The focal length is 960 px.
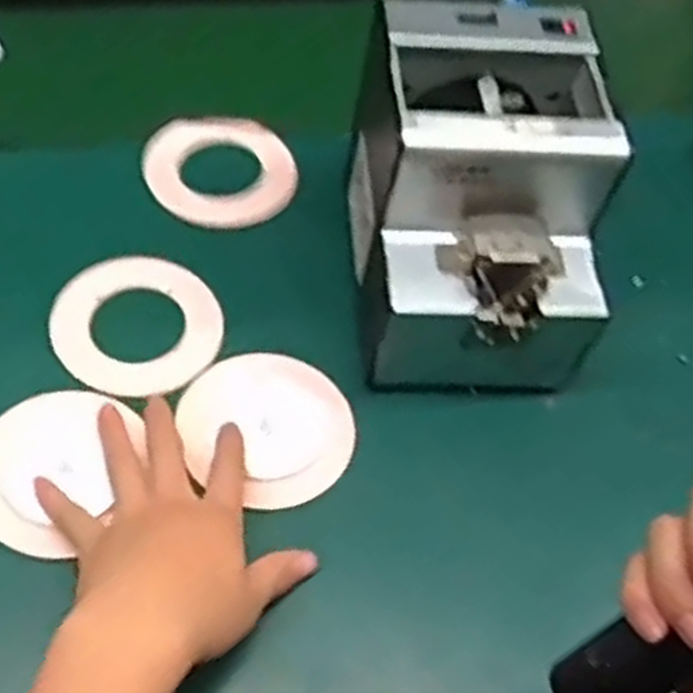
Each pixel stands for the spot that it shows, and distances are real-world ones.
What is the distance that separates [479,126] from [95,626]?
1.031 ft

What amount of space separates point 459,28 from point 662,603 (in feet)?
1.13

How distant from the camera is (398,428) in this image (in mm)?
565

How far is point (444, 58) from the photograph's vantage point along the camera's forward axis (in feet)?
1.84

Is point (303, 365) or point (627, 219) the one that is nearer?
point (303, 365)

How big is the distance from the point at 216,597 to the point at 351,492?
5.19 inches

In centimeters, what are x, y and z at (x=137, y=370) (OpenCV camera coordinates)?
(-12.4, 1.4, 56.1)

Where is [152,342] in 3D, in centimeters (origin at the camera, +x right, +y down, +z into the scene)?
(-11.8, -0.2, 57.5)

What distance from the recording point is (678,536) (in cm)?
36.1

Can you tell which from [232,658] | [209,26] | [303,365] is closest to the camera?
[232,658]

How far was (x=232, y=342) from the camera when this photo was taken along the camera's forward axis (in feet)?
1.95

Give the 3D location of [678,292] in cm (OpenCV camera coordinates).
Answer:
(22.0, -3.5, 65.2)

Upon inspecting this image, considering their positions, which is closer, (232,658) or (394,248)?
(232,658)

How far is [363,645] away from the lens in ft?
1.65

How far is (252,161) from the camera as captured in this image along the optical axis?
679 mm

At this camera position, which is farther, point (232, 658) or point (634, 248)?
point (634, 248)

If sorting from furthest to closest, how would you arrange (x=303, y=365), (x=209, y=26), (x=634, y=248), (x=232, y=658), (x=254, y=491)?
(x=209, y=26)
(x=634, y=248)
(x=303, y=365)
(x=254, y=491)
(x=232, y=658)

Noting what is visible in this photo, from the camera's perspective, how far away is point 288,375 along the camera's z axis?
57.7cm

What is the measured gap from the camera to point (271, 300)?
613 mm

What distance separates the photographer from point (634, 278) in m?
0.66

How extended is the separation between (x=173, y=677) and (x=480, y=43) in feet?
1.26

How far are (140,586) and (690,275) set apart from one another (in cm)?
43.5

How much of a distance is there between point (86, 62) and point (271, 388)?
38.2 centimetres
